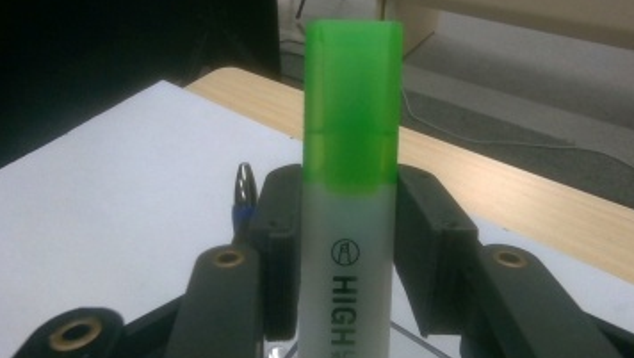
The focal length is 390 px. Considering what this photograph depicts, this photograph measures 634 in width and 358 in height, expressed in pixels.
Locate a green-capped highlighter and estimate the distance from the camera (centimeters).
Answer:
(349, 196), 8.0 centimeters

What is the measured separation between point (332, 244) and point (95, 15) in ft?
2.869

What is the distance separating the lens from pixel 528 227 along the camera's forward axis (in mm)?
313

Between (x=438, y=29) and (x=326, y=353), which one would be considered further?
(x=438, y=29)

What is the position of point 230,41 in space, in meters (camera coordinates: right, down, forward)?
(-0.256, -0.407, 1.131)

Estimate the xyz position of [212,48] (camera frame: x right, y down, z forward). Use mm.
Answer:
(-294, -367, 1075)

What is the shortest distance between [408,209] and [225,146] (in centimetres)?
30.1

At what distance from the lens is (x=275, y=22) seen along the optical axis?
126.4 cm

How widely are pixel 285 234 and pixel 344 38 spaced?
0.133ft

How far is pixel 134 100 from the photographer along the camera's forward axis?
0.423 meters

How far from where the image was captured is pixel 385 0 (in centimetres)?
149.3

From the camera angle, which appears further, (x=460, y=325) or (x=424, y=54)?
(x=424, y=54)

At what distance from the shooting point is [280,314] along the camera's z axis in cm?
7.4

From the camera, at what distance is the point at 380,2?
4.961 feet

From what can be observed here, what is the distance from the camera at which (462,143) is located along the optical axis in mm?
1405

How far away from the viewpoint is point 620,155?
4.414 ft

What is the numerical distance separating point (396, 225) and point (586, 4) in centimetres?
146.5

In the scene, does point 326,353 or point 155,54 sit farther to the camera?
point 155,54
